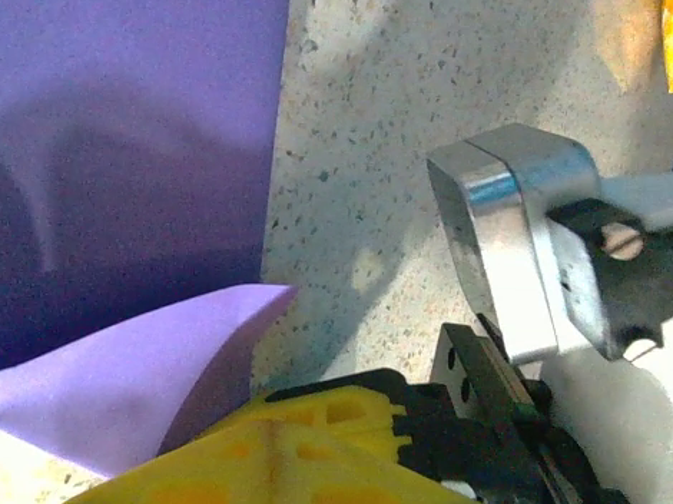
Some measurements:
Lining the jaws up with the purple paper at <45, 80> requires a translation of 4.2 centimetres to the left and 5.4 centimetres up.
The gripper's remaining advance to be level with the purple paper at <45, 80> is 3.6 centimetres.
